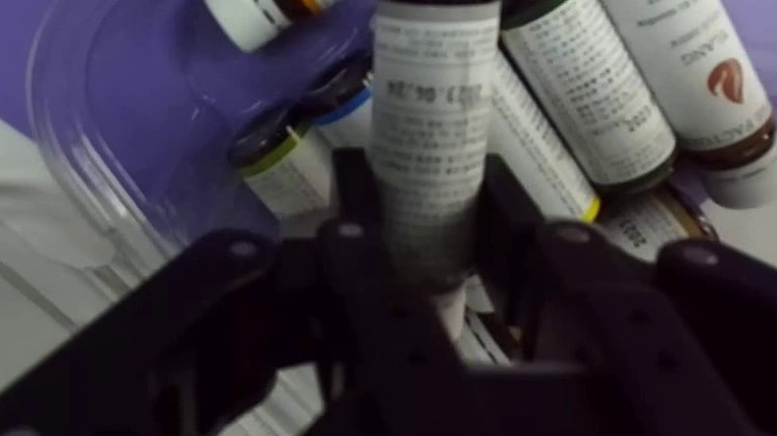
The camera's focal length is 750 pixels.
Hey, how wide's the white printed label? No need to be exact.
Maybe 0.02 m.
